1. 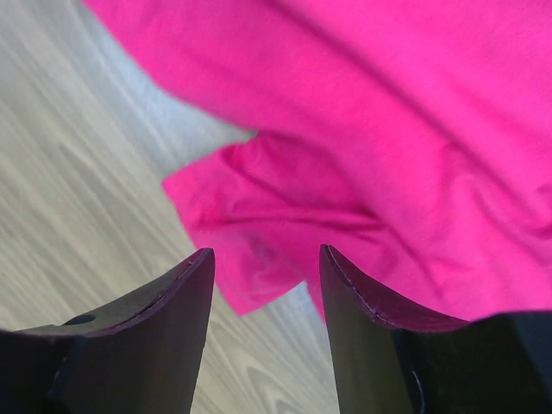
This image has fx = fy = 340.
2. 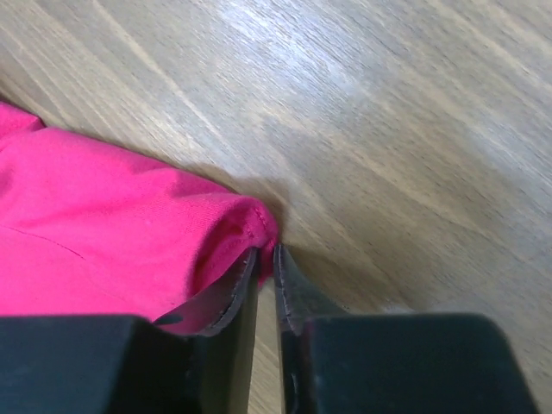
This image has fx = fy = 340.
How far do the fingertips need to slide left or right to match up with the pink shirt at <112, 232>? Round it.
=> left 0.07 meters
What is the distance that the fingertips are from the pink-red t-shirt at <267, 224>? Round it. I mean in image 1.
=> ~0.04 meters
